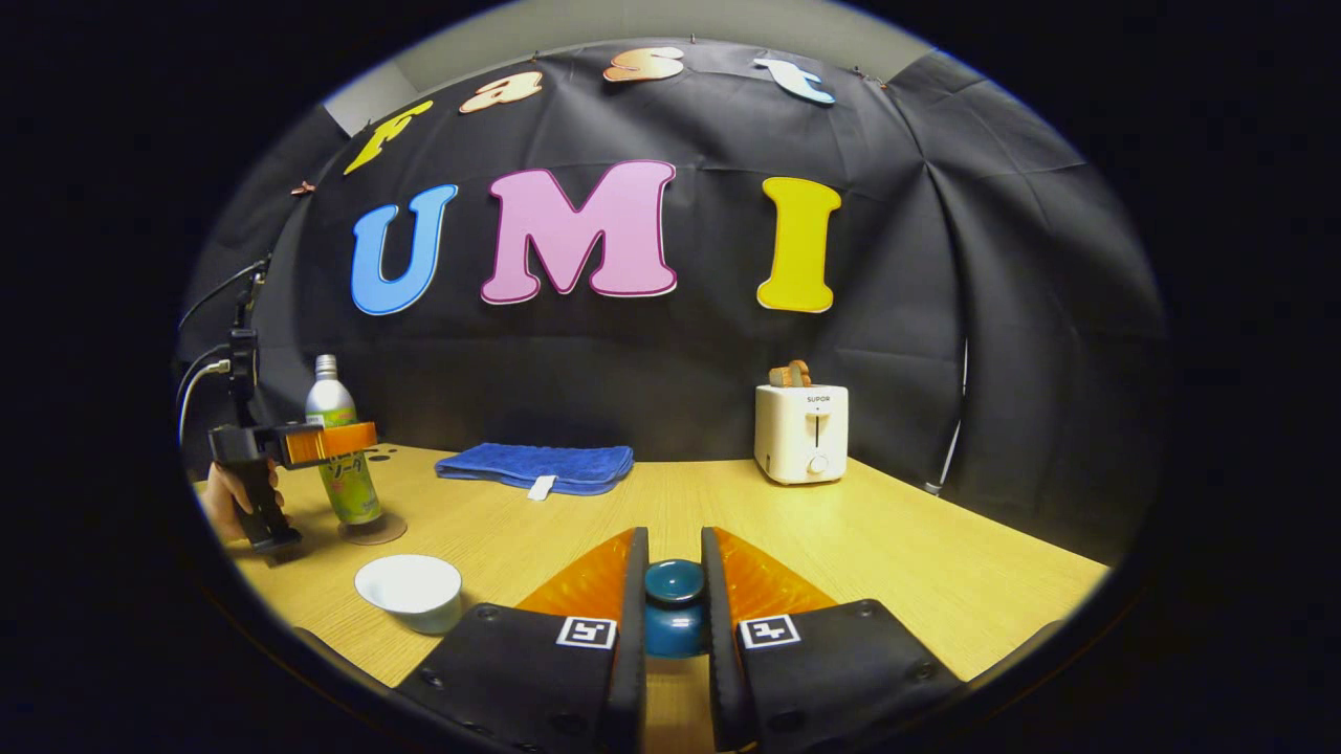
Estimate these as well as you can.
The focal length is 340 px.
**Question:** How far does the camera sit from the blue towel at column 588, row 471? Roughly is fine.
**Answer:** 21 inches

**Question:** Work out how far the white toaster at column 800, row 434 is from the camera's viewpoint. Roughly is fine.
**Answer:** 18 inches

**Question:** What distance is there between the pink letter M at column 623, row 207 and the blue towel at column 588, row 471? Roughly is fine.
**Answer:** 21 inches

